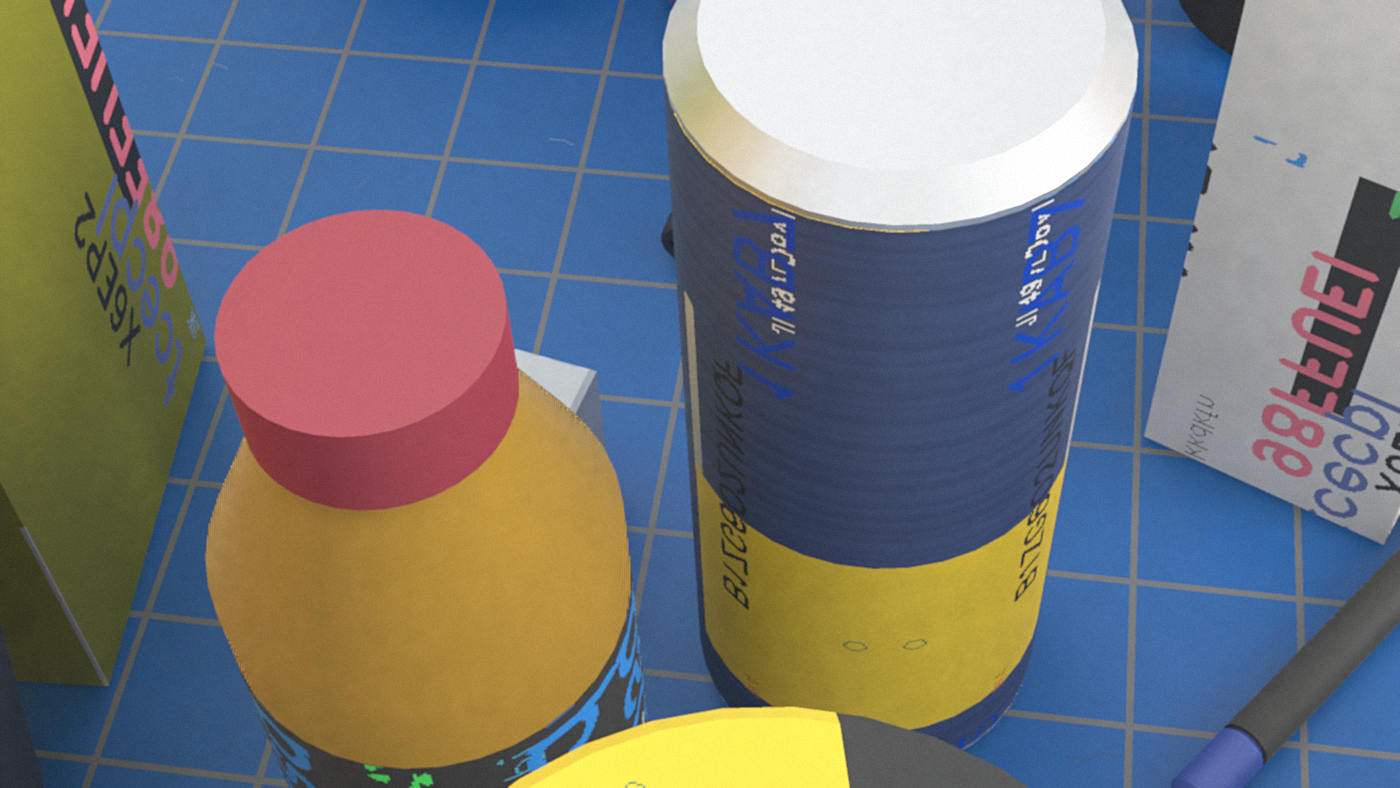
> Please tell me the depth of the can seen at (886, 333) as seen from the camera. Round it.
~0.23 m.
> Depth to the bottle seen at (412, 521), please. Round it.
~0.22 m.
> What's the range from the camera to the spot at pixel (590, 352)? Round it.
~0.37 m.
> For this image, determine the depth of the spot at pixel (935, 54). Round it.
~0.23 m.
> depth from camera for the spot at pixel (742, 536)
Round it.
~0.28 m.
